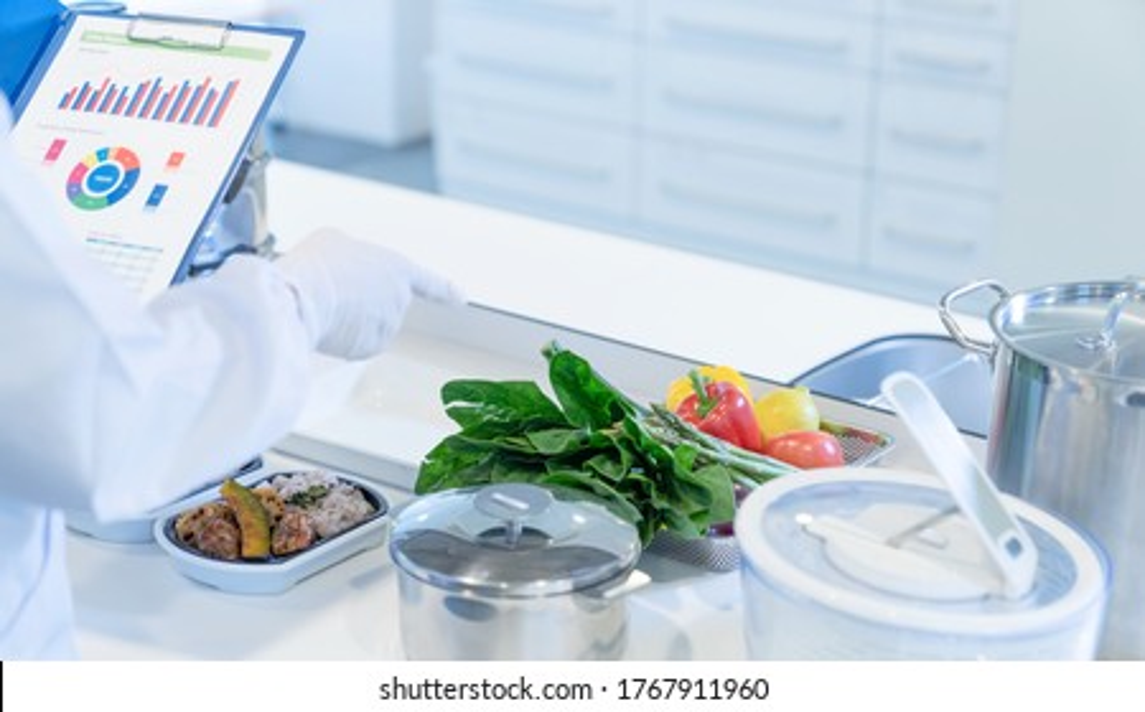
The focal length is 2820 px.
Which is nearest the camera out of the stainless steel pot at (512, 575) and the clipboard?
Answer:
the stainless steel pot
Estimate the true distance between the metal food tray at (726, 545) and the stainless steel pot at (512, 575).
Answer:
0.30 meters
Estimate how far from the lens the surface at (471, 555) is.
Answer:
1.98 meters
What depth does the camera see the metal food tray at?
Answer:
2.20 meters
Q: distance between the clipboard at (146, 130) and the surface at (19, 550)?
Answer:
0.49 meters
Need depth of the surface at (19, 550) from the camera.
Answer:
1.99 meters
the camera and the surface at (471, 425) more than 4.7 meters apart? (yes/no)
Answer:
no
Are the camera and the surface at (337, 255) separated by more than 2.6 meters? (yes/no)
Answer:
no
